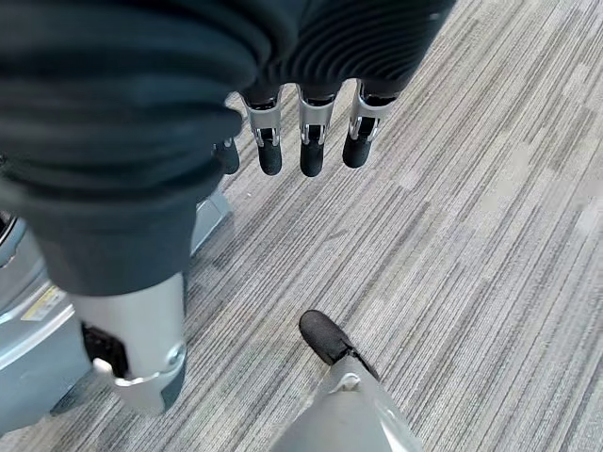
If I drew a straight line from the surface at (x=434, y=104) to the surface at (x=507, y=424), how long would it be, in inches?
27.0
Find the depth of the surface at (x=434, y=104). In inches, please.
28.2
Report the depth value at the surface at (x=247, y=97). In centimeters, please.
12.3
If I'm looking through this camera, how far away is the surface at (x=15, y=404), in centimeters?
43.7
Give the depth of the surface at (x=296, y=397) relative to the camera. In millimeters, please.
548
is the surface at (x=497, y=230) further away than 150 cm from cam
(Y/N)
N
